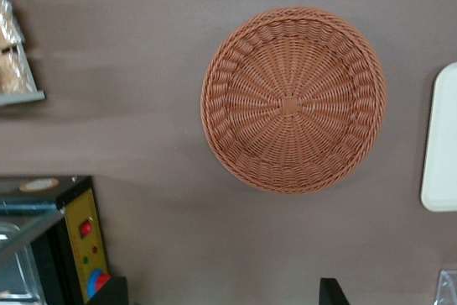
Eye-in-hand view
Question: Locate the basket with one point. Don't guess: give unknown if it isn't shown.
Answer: (293, 100)

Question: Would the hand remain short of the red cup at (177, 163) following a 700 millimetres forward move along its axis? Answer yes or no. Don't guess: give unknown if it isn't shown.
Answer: unknown

